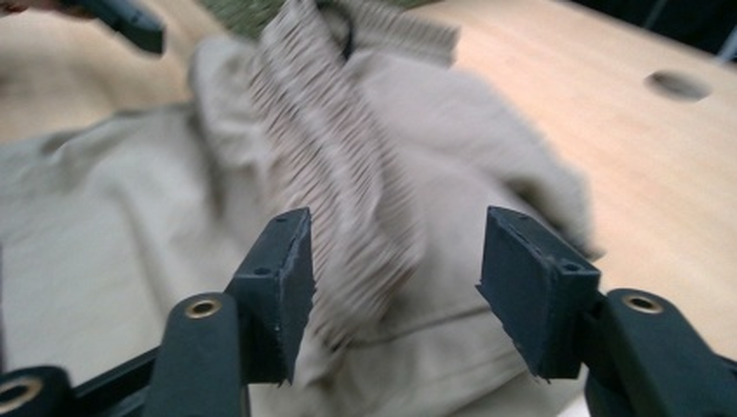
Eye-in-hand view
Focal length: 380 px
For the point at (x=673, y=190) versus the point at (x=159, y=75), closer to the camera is the point at (x=673, y=190).
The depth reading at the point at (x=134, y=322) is 18.6 cm.
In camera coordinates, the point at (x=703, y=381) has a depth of 4.9 cm.
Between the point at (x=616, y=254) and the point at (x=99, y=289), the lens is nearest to the point at (x=99, y=289).
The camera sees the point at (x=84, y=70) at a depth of 33.3 cm.
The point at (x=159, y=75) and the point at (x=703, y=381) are 38.9 cm apart.
